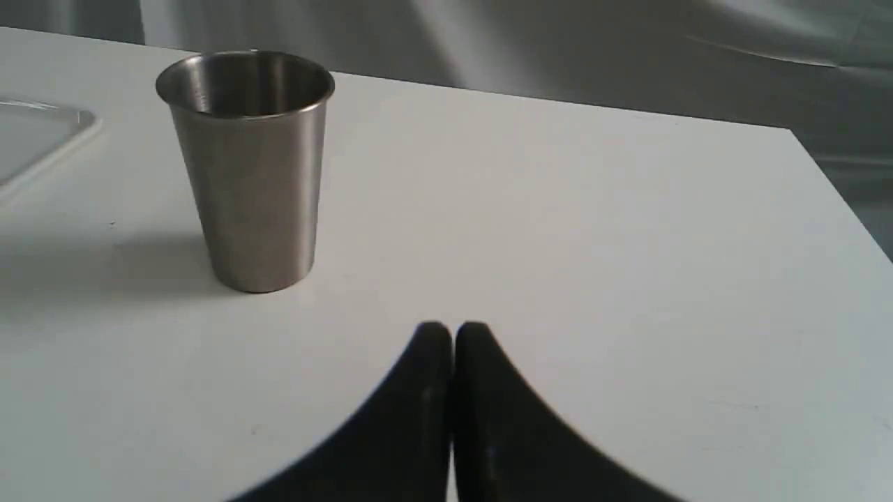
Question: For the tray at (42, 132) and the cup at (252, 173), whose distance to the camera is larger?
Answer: tray

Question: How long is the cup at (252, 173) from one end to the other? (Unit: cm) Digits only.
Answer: 13.7

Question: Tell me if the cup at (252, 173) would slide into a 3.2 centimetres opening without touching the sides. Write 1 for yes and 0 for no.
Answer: 0

